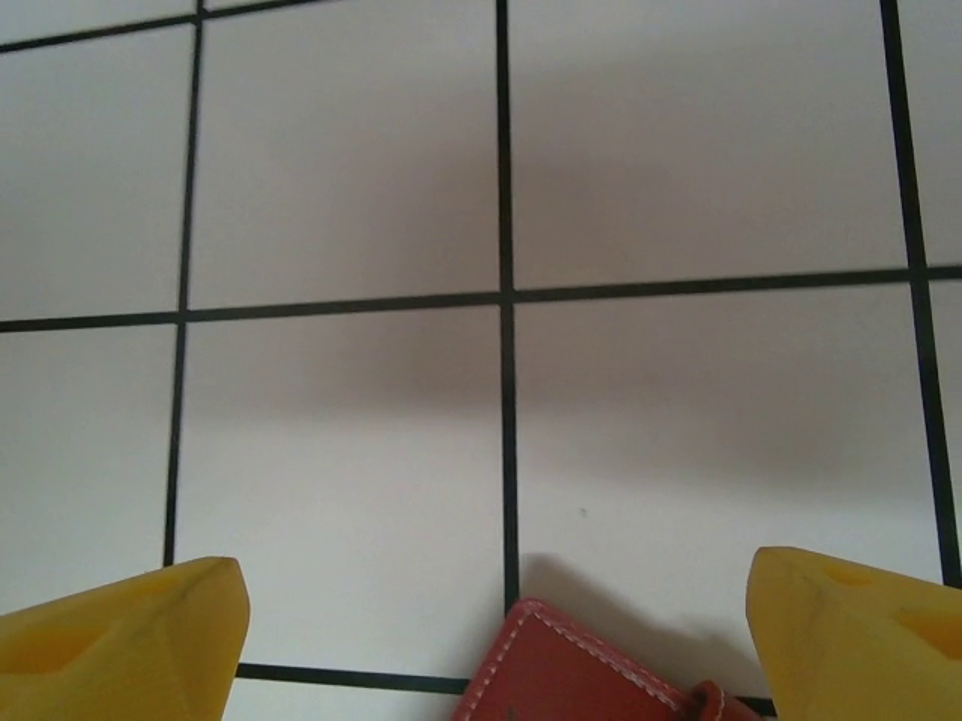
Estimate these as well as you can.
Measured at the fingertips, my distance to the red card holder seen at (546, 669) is 5.6cm.
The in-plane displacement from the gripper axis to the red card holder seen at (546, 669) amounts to 1.3cm to the right and 5.0cm down.
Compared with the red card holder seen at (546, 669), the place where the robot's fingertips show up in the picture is higher.
